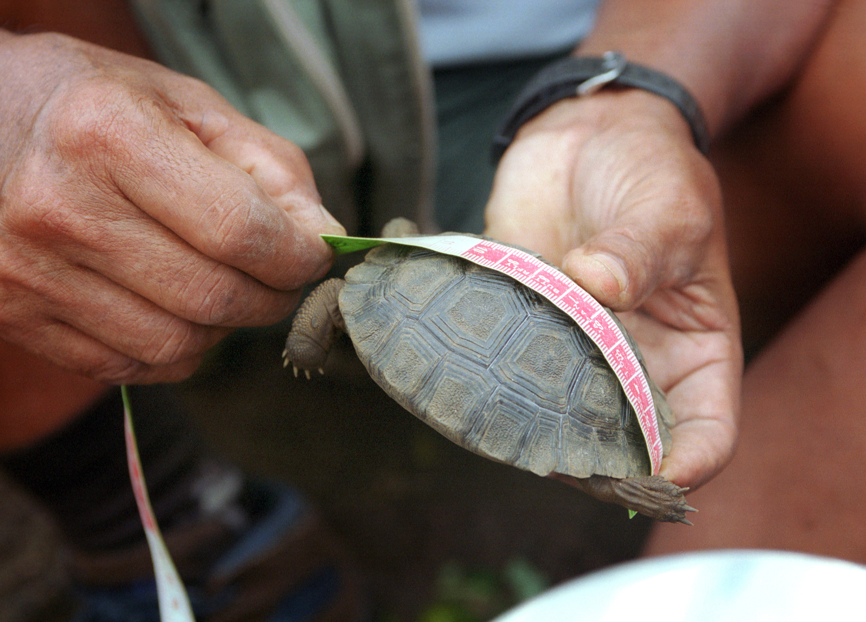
**Question:** Give me the longest visible dimension of the tortoise shell seen at <490, 363>. I need it in cm.
**Answer:** 9.4

**Question:** Check which of the black watch strap seen at <589, 83> and the tortoise shell seen at <490, 363> is farther from the camera.
**Answer:** black watch strap

